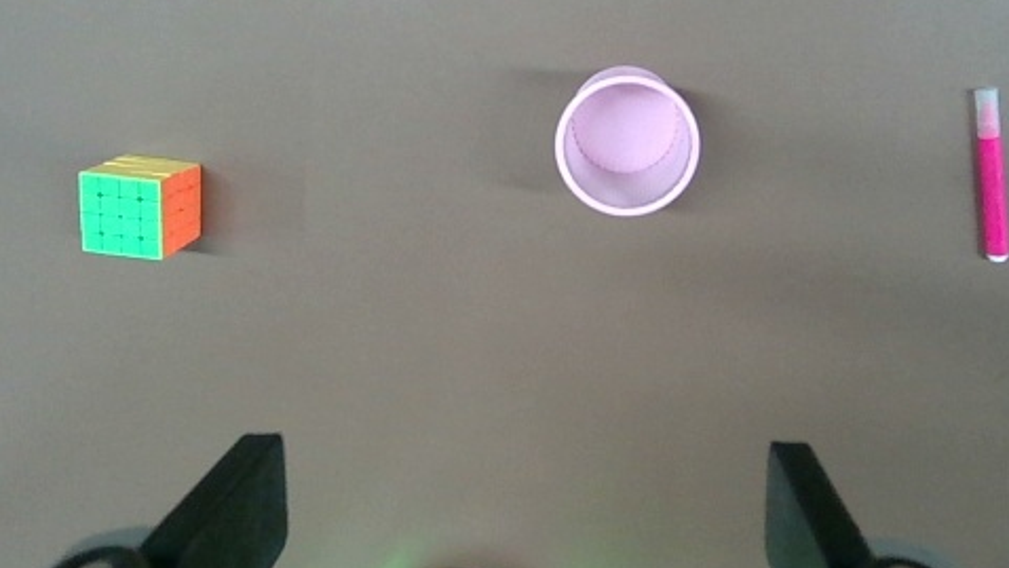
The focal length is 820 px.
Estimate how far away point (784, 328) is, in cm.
64.1
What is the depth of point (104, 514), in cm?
70.8
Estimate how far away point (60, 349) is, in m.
0.673
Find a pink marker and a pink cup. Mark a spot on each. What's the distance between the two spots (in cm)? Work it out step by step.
Pink marker: pixel (991, 174), depth ≈ 59.9 cm
Pink cup: pixel (625, 146), depth ≈ 60.4 cm
Offset in the image plane ≈ 27.0 cm
Depth offset = 60.4 - 59.9 = 0.5 cm
Straight-line distance = √(offset in the image plane² + depth offset²) = √(27.0² + 0.5²) = 27.0 cm
